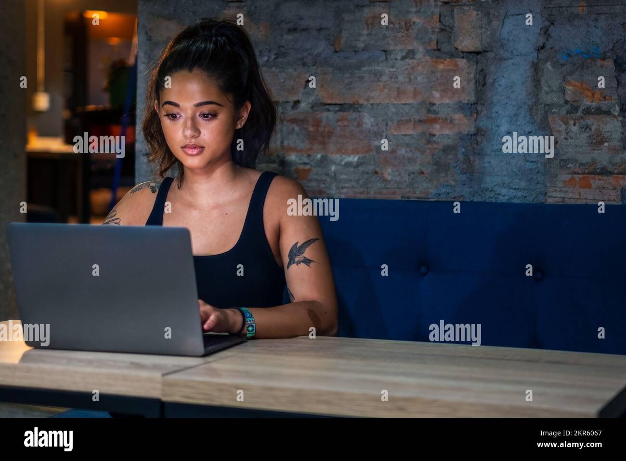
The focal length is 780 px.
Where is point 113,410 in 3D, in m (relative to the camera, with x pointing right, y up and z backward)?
(-0.28, -0.25, -1.08)

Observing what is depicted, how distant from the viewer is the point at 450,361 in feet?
3.88

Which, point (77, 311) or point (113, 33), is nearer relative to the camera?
point (77, 311)

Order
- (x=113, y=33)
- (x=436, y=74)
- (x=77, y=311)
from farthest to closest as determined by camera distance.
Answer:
(x=113, y=33) > (x=436, y=74) > (x=77, y=311)

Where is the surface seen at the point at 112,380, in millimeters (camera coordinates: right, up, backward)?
(-277, -207, -1077)

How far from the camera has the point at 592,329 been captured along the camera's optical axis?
1748 millimetres

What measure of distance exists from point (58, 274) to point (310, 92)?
4.02ft

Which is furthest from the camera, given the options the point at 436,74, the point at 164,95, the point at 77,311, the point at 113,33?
the point at 113,33

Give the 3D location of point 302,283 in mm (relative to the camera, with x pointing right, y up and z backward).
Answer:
(-22, -113, -1646)

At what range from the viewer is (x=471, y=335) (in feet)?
6.05

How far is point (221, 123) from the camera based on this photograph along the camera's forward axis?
5.89ft

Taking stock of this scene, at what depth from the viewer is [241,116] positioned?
1901mm

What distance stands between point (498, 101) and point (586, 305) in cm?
63

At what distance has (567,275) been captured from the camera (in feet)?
5.86

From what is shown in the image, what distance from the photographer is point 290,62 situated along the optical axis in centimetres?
229

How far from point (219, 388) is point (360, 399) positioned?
0.19 metres

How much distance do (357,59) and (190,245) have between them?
124cm

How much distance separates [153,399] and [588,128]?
142 cm

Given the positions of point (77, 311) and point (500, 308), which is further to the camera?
point (500, 308)

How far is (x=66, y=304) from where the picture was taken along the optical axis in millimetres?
1209

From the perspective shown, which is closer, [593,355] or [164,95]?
[593,355]

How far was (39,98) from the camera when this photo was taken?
8484 millimetres

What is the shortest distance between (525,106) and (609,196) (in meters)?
0.32
